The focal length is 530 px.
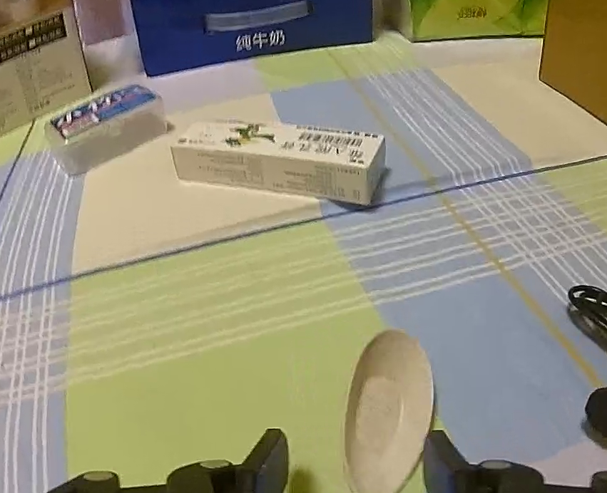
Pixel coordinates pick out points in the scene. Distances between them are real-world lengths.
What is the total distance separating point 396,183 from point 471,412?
0.538 ft

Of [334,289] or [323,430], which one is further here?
[334,289]

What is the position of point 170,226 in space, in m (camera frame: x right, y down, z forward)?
(-0.078, -0.013, 0.307)

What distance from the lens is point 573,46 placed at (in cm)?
38.0

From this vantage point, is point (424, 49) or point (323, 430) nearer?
point (323, 430)

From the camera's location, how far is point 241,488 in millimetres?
104

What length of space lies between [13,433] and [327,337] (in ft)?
0.495

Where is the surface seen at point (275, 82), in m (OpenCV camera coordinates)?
(-0.026, -0.144, 0.452)

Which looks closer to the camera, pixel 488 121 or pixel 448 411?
pixel 448 411

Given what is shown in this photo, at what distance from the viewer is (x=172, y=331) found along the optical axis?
24.3 centimetres

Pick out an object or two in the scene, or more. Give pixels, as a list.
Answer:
- white spoon (387, 406)

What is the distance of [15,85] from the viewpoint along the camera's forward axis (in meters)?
0.425

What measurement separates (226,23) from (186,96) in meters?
0.091

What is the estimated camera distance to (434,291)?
0.249 meters

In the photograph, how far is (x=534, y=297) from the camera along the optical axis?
0.783ft

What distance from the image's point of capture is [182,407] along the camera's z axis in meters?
0.209

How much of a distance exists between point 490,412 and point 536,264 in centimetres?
9.8

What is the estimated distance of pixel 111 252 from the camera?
29.2cm
